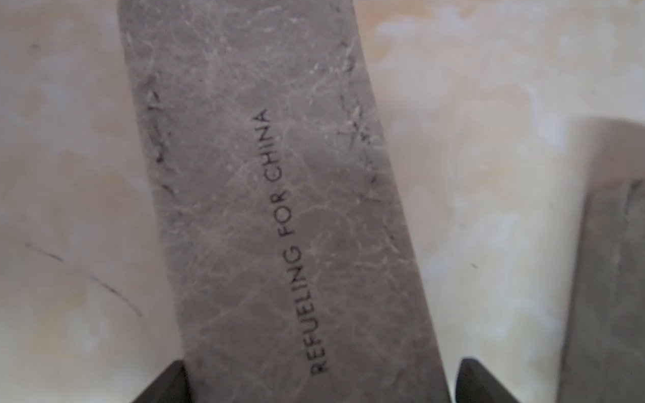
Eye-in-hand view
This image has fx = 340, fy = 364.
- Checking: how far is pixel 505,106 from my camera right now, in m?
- It's 0.129 m away.
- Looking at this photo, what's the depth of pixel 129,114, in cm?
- Pixel 129,114 sits about 12.3 cm away.
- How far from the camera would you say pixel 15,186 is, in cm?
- About 12.1 cm from the camera.
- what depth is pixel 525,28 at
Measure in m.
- It's roughly 0.131 m from the lens.
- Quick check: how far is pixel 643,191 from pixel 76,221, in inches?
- Around 7.4 in, point to point.
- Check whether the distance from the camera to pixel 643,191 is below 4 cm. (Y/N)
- N
